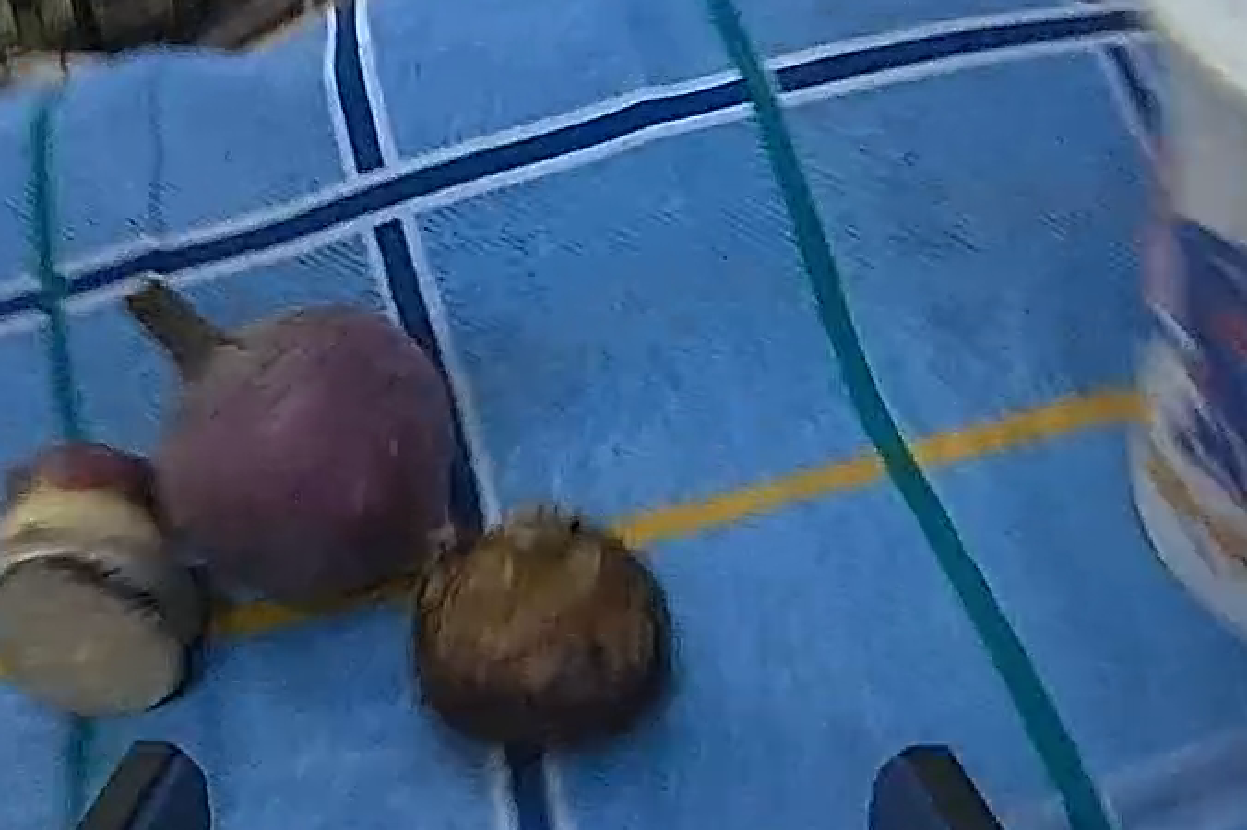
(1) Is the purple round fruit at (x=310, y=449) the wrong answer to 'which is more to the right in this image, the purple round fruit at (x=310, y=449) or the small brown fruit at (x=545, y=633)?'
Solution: Yes
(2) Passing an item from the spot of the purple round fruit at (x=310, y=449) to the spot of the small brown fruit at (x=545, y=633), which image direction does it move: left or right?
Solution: Right
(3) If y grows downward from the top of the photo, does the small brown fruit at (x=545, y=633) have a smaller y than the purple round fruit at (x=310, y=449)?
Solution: No
